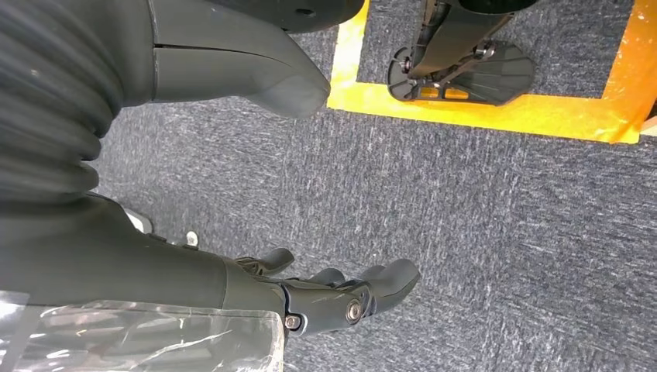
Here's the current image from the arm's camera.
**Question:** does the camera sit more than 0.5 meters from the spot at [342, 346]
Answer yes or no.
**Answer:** Yes.

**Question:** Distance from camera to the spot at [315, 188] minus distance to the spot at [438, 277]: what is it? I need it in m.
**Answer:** It's 0.119 meters farther away.

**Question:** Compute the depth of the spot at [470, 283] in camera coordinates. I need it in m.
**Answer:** About 0.552 meters.

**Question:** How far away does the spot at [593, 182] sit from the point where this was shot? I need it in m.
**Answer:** 0.460 meters, roughly.

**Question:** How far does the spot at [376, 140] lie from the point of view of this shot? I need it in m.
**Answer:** Roughly 0.625 meters.

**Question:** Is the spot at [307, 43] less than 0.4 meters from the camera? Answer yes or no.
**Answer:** No.

